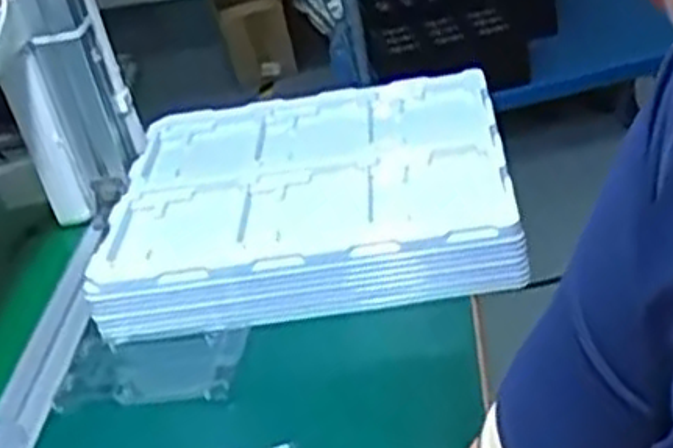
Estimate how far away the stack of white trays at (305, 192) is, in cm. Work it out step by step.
Endpoints: (84, 276), (518, 208)
Actual span ≈ 37.1 cm
Apparent span = √((518 - 84)² + (276 - 208)²) = 439 px
Focal length ≈ 980 px
Distance from the camera = focal length × actual span / apparent span = 980 × 37.1 / 439 = 82.8 cm
